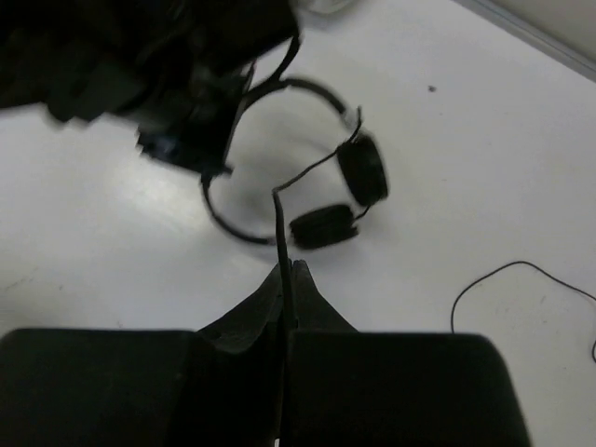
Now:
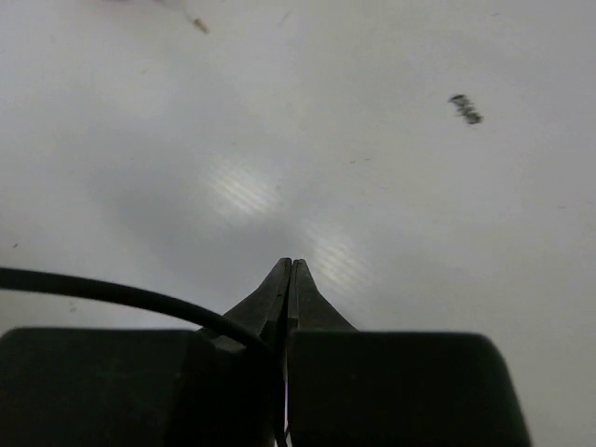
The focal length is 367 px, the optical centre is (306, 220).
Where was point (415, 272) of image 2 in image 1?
[336, 276]
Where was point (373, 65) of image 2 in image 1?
[301, 150]
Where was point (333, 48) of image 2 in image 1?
[275, 138]
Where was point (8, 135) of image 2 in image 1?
[30, 207]
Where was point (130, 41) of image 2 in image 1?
[121, 128]
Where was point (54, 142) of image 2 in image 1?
[74, 211]
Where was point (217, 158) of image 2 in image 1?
[207, 217]
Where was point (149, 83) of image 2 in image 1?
[145, 162]
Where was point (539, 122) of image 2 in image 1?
[395, 185]
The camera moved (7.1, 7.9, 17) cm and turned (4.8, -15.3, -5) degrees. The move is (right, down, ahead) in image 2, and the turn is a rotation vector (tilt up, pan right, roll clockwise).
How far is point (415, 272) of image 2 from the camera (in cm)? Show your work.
Same point in image 1: (336, 276)
Lens distortion: small
Corrected for the turn = (336, 276) rotated by (-4.8, 15.3, 5) degrees = (434, 320)
Disparity in y = 320 - 272 = 48 px
Pixels from centre = 320 - 220 = 100 px
Depth = (focal length × move down - pixels from centre × move ahead) / disparity = (367 × 7.9 - 100 × 17) / 48 = (2899.3 - 1700) / 48 = 1199.3 / 48 = 25.0 cm
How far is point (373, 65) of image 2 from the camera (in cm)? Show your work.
Same point in image 1: (301, 150)
Lens distortion: small
Corrected for the turn = (301, 150) rotated by (-4.8, 15.3, 5) degrees = (405, 184)
Disparity in y = 184 - 65 = 119 px
Pixels from centre = 184 - 220 = -36 px
Depth = (focal length × move down - pixels from centre × move ahead) / disparity = (367 × 7.9 - (-36) × 17) / 119 = (2899.3 - (-612)) / 119 = 3511.3 / 119 = 29.5 cm
